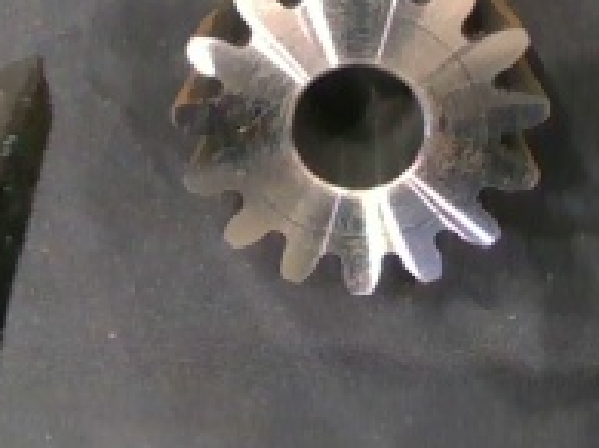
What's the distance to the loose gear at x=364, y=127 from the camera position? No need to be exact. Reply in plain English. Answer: Maybe 5 inches.
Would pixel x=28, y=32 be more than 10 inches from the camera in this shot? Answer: no
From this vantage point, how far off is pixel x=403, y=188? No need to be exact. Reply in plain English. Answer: I'd estimate 5 inches.
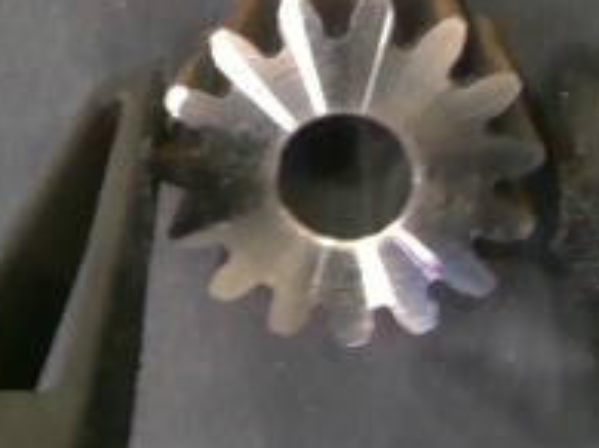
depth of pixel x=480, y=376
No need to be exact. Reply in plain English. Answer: Its depth is about 6 inches.
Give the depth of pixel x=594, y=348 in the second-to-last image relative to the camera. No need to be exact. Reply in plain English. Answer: The camera is 6 inches from pixel x=594, y=348 in the second-to-last image.
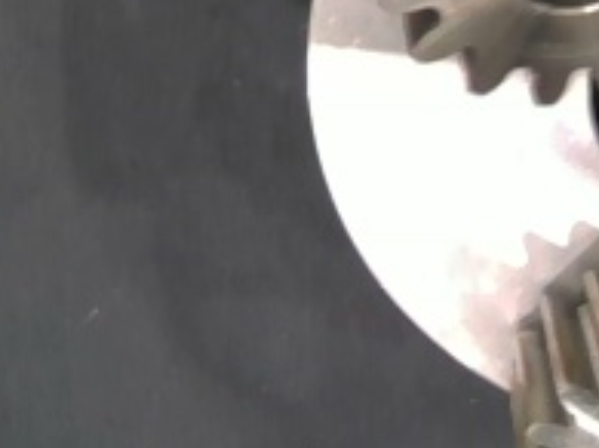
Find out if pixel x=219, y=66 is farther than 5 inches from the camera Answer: yes
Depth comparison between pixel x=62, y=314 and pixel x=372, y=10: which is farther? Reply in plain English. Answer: Looks like pixel x=62, y=314.
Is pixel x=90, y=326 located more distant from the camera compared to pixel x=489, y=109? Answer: yes
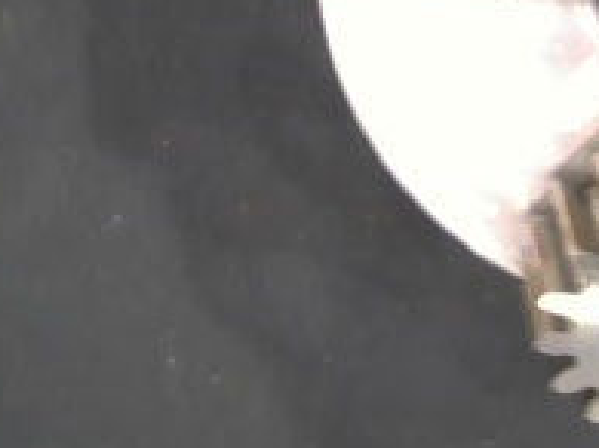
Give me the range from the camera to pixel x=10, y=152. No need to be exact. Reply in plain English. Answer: Close to 8 inches.
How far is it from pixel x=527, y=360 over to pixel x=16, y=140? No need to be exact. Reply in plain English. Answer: I get 4 inches.
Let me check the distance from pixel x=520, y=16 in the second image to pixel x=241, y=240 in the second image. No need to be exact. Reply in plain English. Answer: I'd say 2 inches.
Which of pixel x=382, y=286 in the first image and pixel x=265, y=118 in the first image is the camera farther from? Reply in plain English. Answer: That's pixel x=382, y=286 in the first image.
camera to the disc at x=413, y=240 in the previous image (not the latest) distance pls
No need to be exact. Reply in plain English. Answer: Looks like 7 inches.
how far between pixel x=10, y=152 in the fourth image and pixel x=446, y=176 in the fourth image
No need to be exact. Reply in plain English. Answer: I'd say 3 inches.
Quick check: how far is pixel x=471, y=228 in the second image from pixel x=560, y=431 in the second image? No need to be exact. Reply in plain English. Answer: About 2 inches apart.
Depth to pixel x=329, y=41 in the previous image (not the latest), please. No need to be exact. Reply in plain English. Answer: It's 6 inches away.
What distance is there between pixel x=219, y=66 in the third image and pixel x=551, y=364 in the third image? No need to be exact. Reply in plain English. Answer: About 3 inches apart.
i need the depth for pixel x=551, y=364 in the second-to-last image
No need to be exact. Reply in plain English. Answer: Depth: 6 inches.
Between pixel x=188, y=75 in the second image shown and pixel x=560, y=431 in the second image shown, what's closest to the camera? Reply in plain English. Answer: Pixel x=188, y=75 in the second image shown is nearer the lens.
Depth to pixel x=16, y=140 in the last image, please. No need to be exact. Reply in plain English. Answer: It's 7 inches away.
